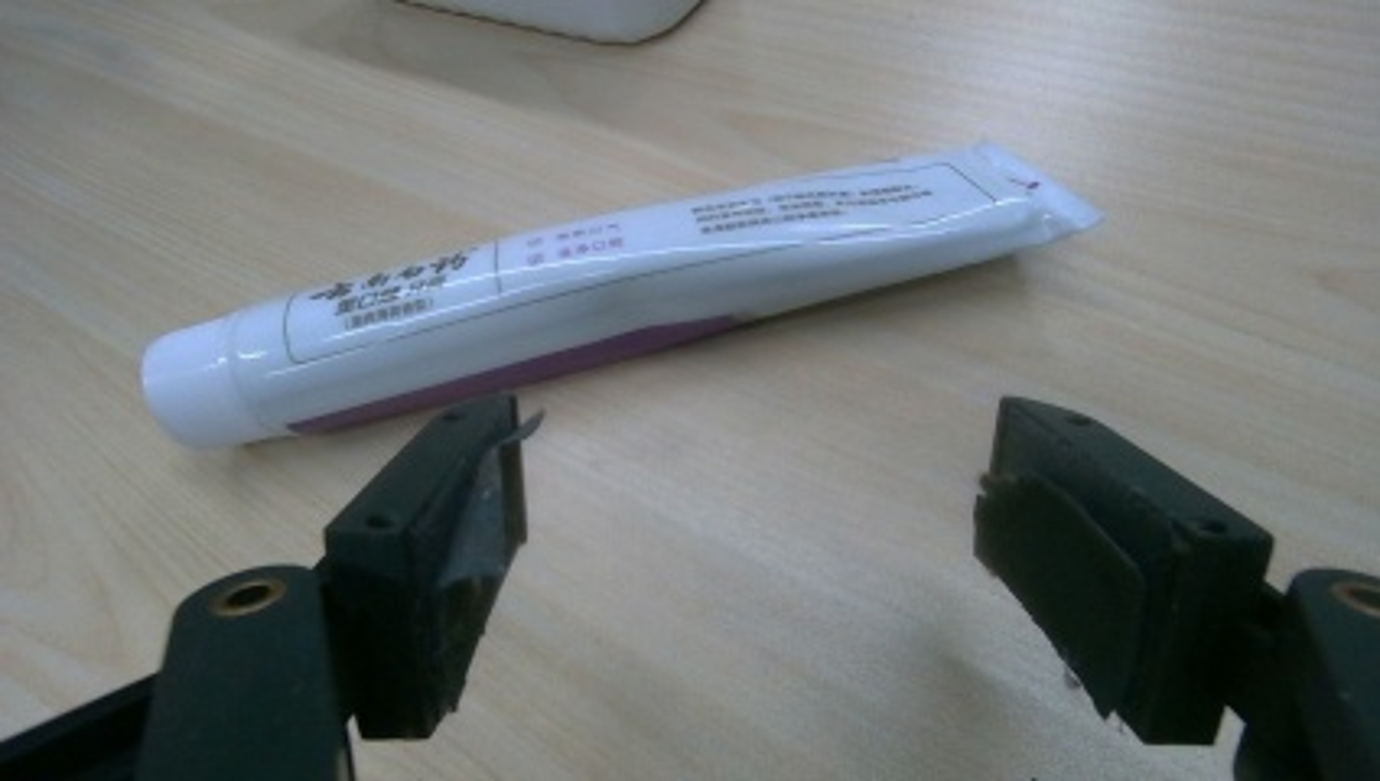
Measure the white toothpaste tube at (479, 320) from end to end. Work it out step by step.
Real span ~ 19.8 cm
Edge pixels: (151, 404), (1047, 176)
Span in pixels = sqrt((1047 - 151)**2 + (404 - 176)**2) = 925 px
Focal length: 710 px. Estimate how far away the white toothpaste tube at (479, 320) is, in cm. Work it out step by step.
Depth = focal length * real span / span in pixels = 710 * 19.8 / 925 = 15.2 cm
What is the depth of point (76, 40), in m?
0.293
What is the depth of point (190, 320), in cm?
19.4
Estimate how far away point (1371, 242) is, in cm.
15.5
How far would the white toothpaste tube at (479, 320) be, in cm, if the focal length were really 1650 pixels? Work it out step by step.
Depth = focal length * real span / span in pixels = 1650 * 19.8 / 925 = 35.3 cm
